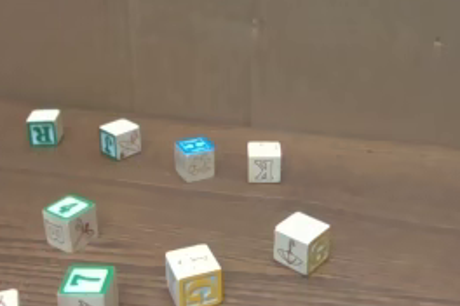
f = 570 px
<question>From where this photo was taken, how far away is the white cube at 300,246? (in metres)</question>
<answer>Maybe 0.396 metres.</answer>
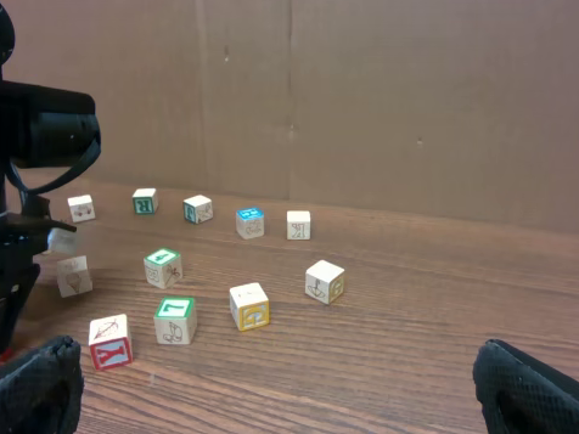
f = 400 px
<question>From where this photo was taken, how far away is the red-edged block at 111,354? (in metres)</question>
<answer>Maybe 0.322 metres.</answer>
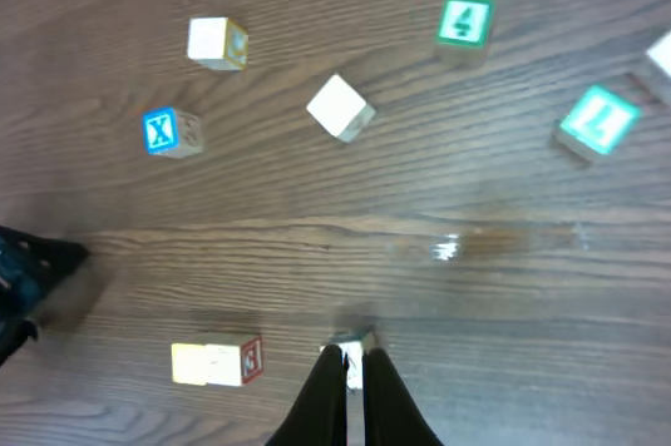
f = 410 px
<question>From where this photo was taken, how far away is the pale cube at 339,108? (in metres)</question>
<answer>Maybe 0.268 metres.</answer>
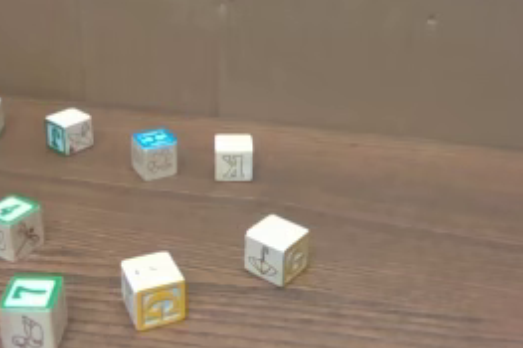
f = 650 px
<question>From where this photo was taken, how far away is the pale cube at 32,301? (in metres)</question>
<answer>Maybe 0.346 metres.</answer>
